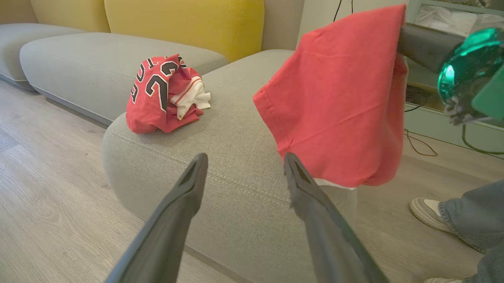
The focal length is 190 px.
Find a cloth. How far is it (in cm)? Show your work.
Location: (329, 100)
Opposite edges: (328, 25), (333, 185)
Span in the image = sqrt((333 - 328)**2 + (185 - 25)**2) = 160 px
Physical span ~ 14.9 cm
Depth = focal length * physical span / span in the image = 190 * 14.9 / 160 = 17.7 cm
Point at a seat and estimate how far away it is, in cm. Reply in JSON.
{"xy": [247, 233], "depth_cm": 31.4}
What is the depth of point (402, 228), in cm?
62.7
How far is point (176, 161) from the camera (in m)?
0.35
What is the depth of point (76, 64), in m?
0.80
